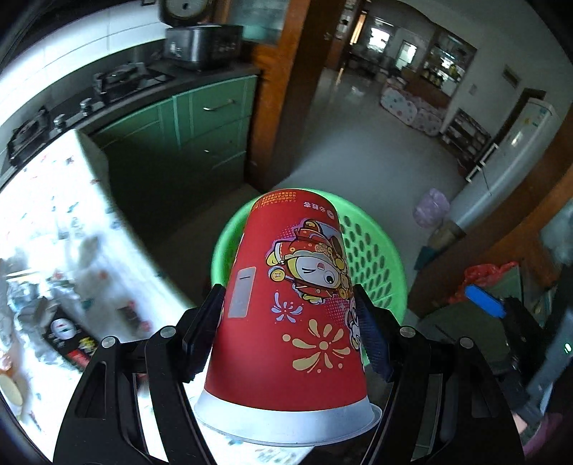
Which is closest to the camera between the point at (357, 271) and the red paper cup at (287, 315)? the red paper cup at (287, 315)
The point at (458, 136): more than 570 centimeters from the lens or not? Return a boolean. False
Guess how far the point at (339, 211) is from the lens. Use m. 0.364 meters or so.
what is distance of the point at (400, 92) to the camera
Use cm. That's 279.8 centimeters.
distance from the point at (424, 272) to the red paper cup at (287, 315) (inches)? About 55.0 inches apart.
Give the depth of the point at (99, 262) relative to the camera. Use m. The camera is 0.195 meters from the point at (99, 262).
